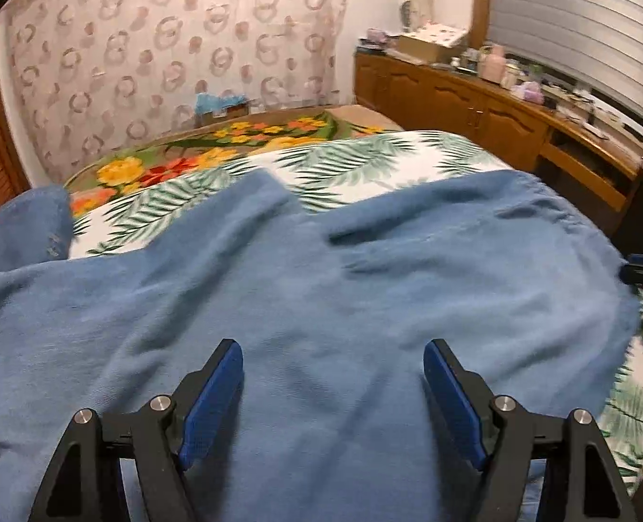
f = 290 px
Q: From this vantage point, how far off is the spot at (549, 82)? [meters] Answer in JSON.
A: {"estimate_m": 0.961}
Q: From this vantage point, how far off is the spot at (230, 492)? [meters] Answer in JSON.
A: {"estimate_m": 0.080}
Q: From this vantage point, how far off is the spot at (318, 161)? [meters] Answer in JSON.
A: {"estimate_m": 0.297}
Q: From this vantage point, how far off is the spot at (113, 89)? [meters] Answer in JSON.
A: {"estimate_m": 1.111}
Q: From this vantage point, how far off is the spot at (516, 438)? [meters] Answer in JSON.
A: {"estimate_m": 0.051}
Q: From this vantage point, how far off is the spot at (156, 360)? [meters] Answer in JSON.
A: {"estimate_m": 0.110}
